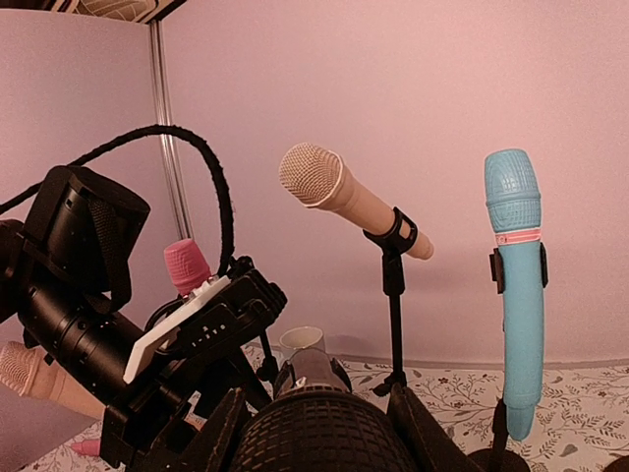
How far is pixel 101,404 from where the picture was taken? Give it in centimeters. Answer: 24.2
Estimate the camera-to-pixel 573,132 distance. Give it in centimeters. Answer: 41.8
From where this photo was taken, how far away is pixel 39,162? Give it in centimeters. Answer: 53.5
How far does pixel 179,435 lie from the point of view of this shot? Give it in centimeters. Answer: 13.7
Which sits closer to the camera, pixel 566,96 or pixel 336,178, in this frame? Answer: pixel 336,178
